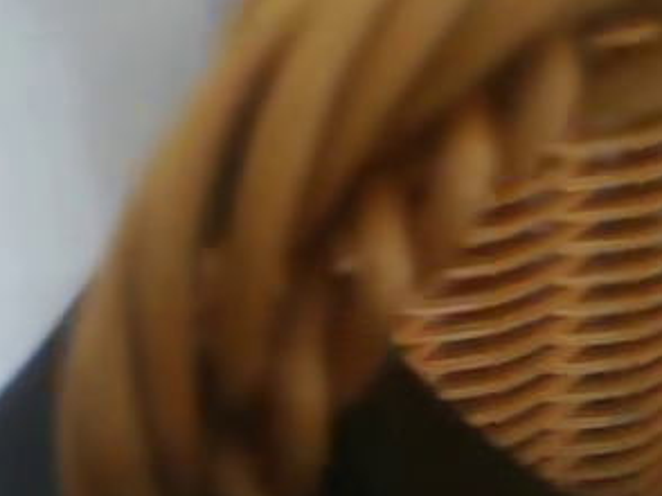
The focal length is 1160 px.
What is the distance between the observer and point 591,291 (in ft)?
0.570

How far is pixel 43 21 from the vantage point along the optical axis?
0.483ft

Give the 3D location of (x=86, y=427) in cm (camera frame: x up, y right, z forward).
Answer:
(-1.3, -1.8, 8.7)

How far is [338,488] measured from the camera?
8.3cm

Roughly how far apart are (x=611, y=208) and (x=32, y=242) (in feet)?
0.267

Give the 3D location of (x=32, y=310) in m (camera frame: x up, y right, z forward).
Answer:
(-0.009, -0.043, 0.166)

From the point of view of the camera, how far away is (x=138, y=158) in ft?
0.529

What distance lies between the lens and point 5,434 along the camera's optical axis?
85 millimetres

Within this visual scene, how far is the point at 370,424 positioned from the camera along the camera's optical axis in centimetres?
8.8

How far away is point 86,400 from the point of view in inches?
3.56

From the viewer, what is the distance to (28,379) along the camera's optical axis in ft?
0.309

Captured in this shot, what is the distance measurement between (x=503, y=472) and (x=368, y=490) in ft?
0.033

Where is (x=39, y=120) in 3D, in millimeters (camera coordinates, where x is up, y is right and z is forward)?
(17, -39, 153)

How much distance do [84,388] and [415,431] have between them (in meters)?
0.026

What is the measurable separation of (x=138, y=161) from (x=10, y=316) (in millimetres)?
29

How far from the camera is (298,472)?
0.295 ft
